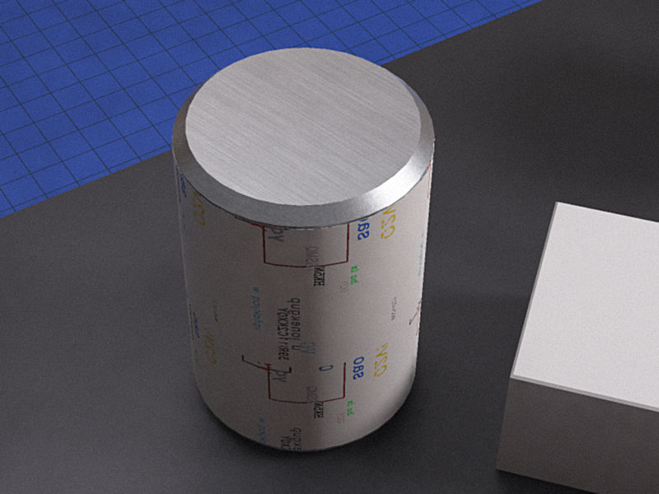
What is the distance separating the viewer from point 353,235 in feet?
1.277

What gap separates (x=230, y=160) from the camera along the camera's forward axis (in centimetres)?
39.4

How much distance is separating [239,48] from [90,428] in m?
1.279

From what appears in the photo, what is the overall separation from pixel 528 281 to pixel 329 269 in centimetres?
13.7

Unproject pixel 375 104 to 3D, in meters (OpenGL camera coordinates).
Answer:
(0.013, 0.041, -0.411)

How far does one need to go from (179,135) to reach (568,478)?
16.2cm

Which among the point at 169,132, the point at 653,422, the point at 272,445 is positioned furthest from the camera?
the point at 169,132

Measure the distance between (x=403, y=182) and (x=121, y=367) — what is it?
0.464ft

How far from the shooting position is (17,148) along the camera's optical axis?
159.0cm

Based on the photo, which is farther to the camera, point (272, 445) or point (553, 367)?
point (272, 445)

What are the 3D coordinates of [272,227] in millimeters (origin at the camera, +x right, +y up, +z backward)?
(-15, 5, -384)

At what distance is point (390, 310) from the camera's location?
1.389ft

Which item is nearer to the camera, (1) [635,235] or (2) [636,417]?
(2) [636,417]

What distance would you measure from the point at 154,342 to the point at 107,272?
3.7 centimetres

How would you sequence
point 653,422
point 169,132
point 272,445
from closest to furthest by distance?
point 653,422 < point 272,445 < point 169,132

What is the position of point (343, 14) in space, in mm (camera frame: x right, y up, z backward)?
(17, 283, -1759)

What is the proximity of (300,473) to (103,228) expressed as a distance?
130 mm

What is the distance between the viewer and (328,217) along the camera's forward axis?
1.258 feet

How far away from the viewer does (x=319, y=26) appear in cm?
174.2

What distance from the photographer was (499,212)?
0.537 metres

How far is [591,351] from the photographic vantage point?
42.9 cm

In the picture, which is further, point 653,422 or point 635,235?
point 635,235

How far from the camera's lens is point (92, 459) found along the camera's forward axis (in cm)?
45.9
